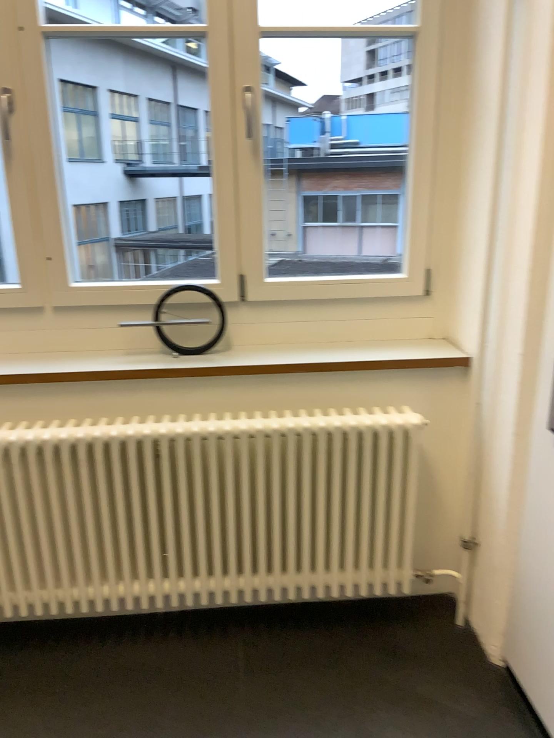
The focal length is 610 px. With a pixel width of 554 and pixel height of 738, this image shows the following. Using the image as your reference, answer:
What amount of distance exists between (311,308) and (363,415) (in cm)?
40

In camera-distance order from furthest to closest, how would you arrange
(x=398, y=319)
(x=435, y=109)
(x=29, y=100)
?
(x=398, y=319), (x=435, y=109), (x=29, y=100)

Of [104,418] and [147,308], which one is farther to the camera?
[147,308]

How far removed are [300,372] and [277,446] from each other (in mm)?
268

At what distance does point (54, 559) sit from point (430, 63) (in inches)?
74.7

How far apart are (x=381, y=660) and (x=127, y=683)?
2.49 feet

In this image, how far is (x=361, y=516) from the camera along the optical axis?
1.92 metres

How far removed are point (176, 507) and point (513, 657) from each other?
1.03 m

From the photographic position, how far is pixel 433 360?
184 cm

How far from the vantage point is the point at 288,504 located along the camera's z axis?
1848 mm

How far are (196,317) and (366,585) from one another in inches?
39.7

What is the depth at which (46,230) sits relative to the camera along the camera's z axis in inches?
74.0

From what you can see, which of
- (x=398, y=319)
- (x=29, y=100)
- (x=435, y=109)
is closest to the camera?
(x=29, y=100)

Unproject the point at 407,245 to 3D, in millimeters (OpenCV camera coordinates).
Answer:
(439, -388, 2055)

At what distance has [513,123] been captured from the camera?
149 cm

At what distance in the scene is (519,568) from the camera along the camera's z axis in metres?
1.65

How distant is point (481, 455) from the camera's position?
1937 mm

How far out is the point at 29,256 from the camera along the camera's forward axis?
74.7 inches

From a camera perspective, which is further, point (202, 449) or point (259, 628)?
point (259, 628)

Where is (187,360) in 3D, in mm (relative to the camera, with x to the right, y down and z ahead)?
(-275, -2, 1908)

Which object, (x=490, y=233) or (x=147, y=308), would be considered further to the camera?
(x=147, y=308)

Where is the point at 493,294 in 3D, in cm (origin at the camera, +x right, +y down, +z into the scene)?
(62, -19, 174)

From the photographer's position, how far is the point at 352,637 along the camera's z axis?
196 centimetres
